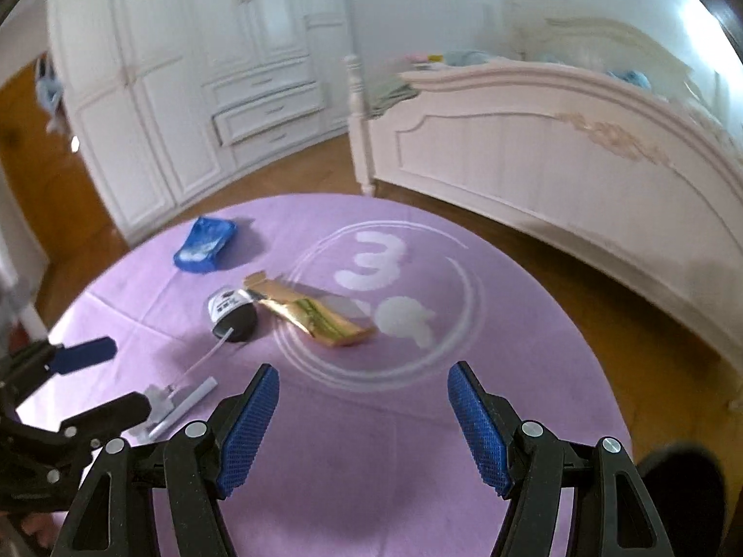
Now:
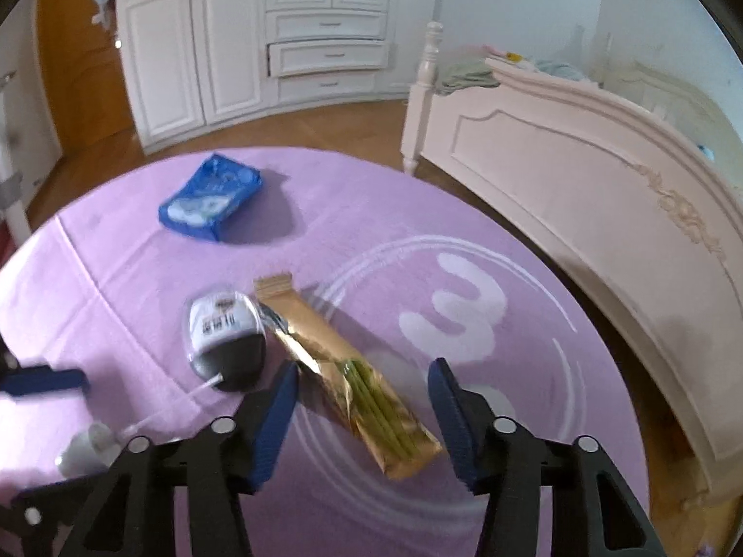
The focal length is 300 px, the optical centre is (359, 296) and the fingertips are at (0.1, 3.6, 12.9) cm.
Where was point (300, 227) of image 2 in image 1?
[268, 246]
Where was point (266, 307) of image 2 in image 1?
[253, 291]
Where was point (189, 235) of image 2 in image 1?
[196, 271]
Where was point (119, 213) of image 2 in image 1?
[138, 275]
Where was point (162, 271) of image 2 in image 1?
[184, 299]
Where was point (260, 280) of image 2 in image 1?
[246, 277]
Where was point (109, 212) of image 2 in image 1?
[131, 276]
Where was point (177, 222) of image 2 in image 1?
[188, 262]
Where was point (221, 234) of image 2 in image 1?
[217, 264]
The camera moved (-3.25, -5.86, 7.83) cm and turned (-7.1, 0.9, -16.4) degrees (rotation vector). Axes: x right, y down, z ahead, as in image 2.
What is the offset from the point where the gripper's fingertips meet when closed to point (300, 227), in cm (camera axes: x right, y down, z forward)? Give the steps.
Match in image 1: (268, 246)
Lens distortion: too large to triangulate
Depth ≈ 17.9 cm
Right of the camera = (x - centre x) * depth / focal length = (300 - 359) * 17.9 / 300 = -3.5 cm
Down from the camera = (y - centre y) * depth / focal length = (227 - 296) * 17.9 / 300 = -4.1 cm
Offset = (right, down, depth) - fingertips = (-3.5, -4.1, 17.9) - (0.1, 3.6, 12.9) = (-3.6, -7.7, 5.0) cm
Between the fingers? no
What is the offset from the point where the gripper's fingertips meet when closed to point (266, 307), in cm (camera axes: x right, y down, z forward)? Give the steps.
Match in image 1: (253, 291)
Lens distortion: small
Corrected for the turn = (253, 291) rotated by (7.1, -0.9, 16.4) degrees = (257, 223)
Disparity in y = 223 - 307 = -84 px
Pixels from centre = 223 - 296 = -73 px
Depth = (focal length * move down - pixels from centre * move ahead) / disparity = (300 * (-5.86) - (-73) * 7.83) / (-84) = (-1758 - (-571.59)) / (-84) = -1186.41 / (-84) = 14.1 cm
Right of the camera ≈ -4.6 cm
Down from the camera ≈ 0.5 cm
Offset = (right, down, depth) - fingertips = (-4.6, 0.5, 14.1) - (0.1, 3.6, 12.9) = (-4.7, -3.1, 1.2) cm
Between the fingers? no
